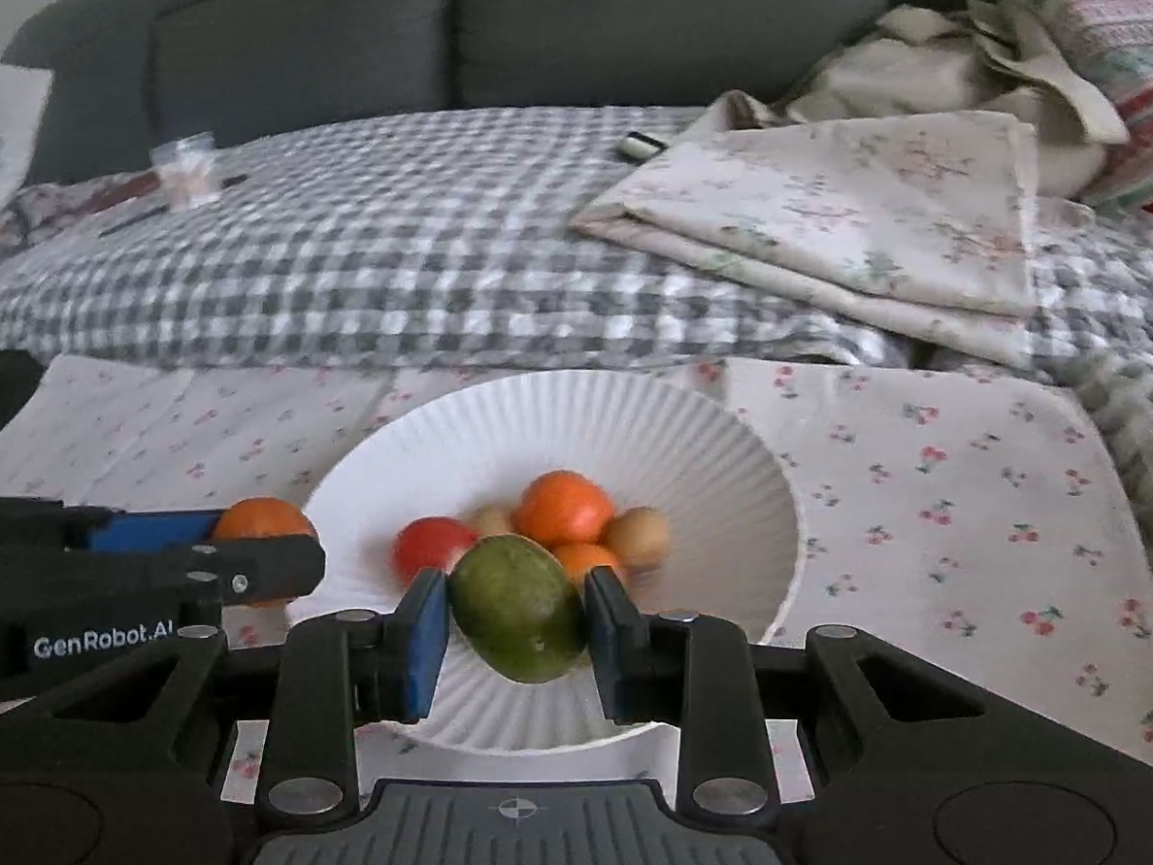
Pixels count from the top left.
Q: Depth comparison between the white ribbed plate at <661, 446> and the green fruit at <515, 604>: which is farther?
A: The white ribbed plate
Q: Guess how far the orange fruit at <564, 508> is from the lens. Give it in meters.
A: About 0.300 m
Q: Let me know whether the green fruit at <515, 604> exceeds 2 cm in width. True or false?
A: True
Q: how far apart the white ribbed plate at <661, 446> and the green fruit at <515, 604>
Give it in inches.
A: About 8.7 in
